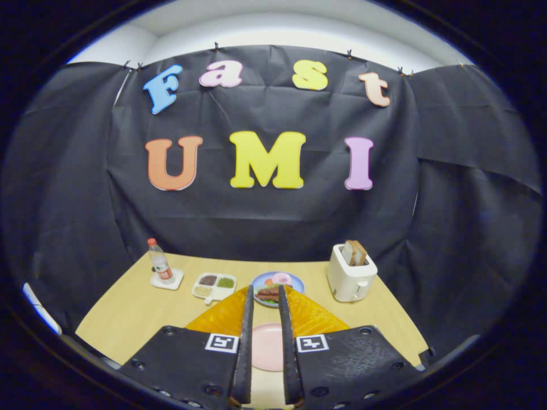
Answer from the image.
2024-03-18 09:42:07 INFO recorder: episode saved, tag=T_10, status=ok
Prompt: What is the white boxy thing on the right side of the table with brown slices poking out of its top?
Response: A toaster

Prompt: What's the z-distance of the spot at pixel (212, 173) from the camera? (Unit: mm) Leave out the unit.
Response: 817

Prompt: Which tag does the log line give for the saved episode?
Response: The log line gives the tag T_10.

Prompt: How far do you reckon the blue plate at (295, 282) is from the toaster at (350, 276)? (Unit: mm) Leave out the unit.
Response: 236

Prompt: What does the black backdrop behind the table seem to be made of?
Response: It seems to be made of fabric.

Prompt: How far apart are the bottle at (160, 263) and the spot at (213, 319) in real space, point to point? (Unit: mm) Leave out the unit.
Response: 599

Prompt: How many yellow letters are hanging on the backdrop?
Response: Two

